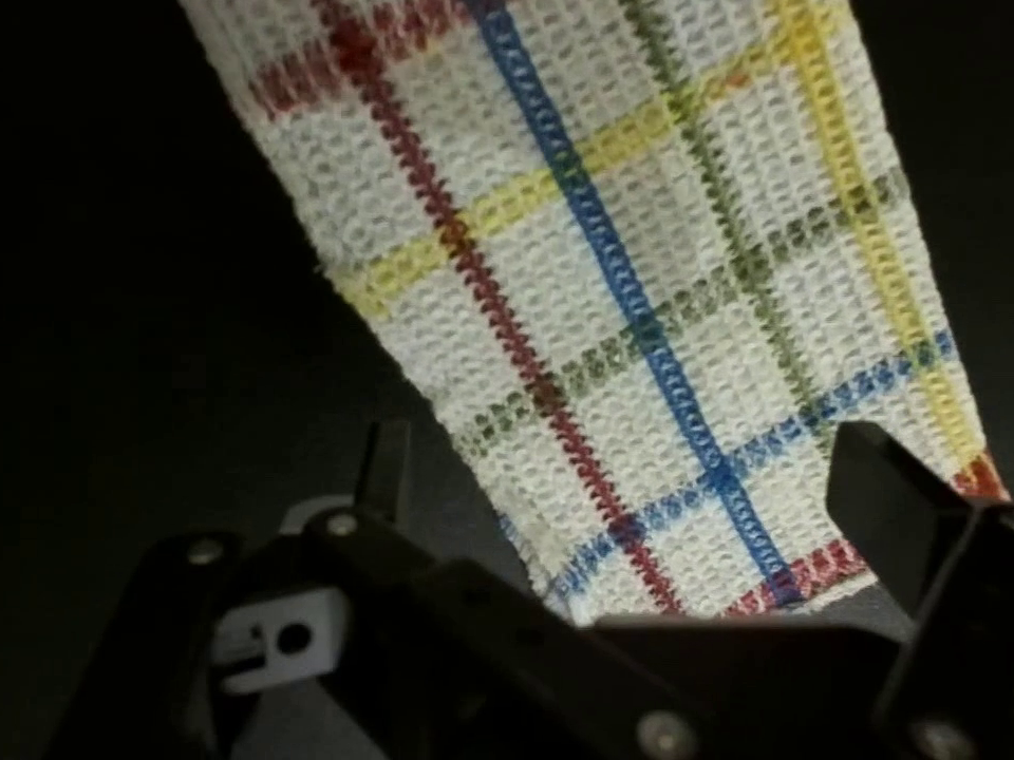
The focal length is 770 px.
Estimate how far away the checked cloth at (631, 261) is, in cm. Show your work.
True size ≈ 12.6 cm
Edge pixels: (380, 341), (903, 176)
Size in pixels = sqrt((903 - 380)^2 + (341 - 176)^2) = 548 px
Distance = focal length * true size / size in pixels = 770 * 12.6 / 548 = 17.7 cm
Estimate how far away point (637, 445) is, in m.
0.195
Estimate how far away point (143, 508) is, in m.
0.179
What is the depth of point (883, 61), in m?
0.180
